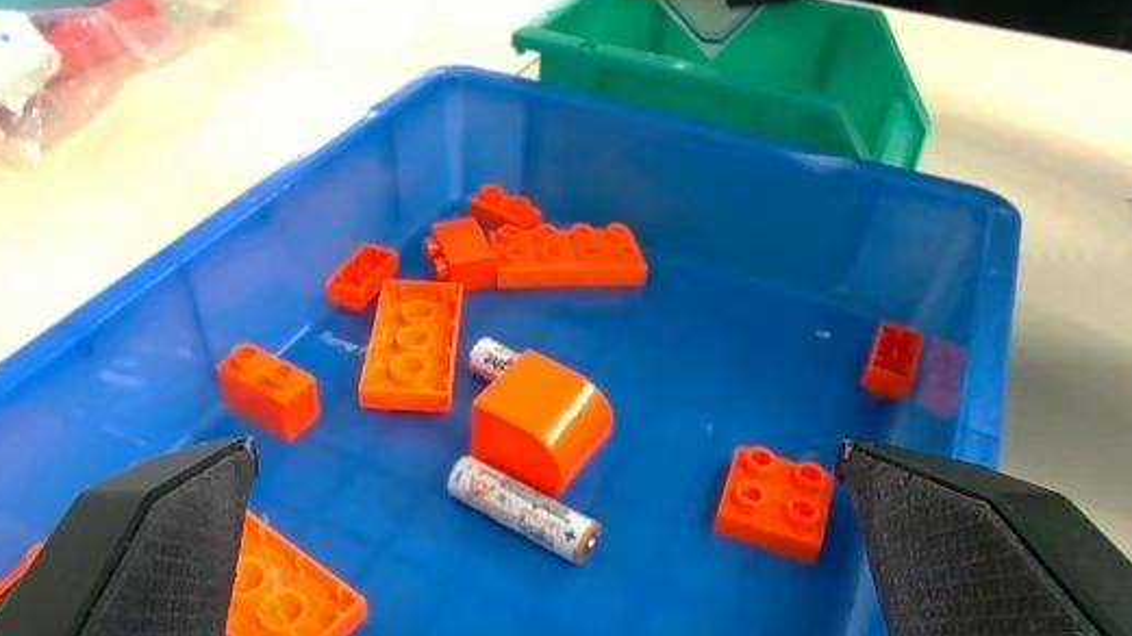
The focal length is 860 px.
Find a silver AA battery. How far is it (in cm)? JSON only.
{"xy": [522, 509], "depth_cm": 23.7}
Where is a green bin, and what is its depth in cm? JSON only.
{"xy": [811, 74], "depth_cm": 39.1}
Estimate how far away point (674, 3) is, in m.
0.40
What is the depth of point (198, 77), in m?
0.48
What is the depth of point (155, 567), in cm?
7.2
